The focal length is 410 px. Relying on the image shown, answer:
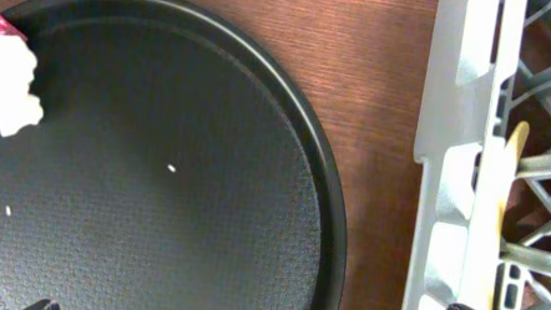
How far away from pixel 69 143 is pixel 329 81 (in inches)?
8.03

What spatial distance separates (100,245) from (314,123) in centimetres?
18.3

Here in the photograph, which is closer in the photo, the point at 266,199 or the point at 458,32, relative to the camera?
the point at 458,32

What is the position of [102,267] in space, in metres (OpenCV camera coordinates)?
(-0.130, 0.085, 0.293)

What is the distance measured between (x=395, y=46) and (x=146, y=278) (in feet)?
0.81

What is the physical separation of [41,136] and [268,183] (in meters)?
0.18

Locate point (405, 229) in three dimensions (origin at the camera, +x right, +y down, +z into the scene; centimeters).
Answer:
(8.9, 5.2, 28.1)

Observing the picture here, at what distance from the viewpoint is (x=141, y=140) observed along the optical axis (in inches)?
11.82

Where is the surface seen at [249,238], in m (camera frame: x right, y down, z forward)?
(-0.019, 0.060, 0.286)

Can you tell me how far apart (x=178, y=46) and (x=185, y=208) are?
0.12 meters

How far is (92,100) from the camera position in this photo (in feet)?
1.01

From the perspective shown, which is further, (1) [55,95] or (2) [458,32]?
(1) [55,95]

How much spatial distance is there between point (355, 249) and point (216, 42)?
0.18 meters

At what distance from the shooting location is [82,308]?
0.955 feet

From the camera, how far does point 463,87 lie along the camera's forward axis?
0.725 ft

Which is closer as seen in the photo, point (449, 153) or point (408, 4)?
point (449, 153)

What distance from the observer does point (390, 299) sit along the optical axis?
277mm

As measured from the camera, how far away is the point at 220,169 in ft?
0.96

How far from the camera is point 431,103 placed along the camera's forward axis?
0.27 m

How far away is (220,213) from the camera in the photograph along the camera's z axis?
0.29 meters

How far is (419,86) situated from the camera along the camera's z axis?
29.1 cm
